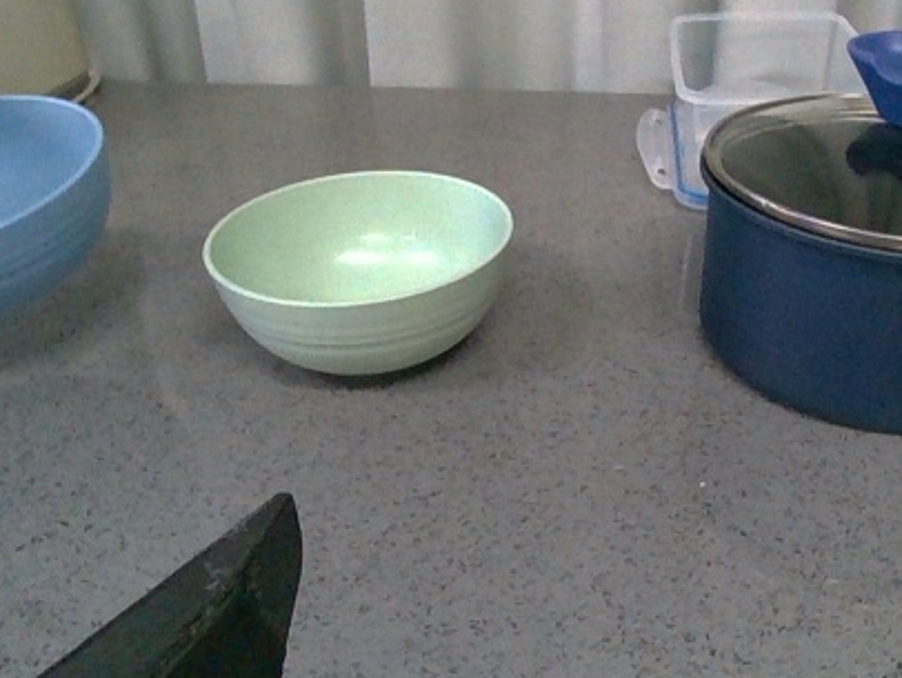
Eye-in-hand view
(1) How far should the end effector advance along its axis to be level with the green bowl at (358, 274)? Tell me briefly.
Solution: Looking down the gripper's axis, the fingertips are behind the green bowl at (358, 274) by 12.8in.
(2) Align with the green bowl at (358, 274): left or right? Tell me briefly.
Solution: Aligning the TCP with the green bowl at (358, 274) requires a shift to the left.
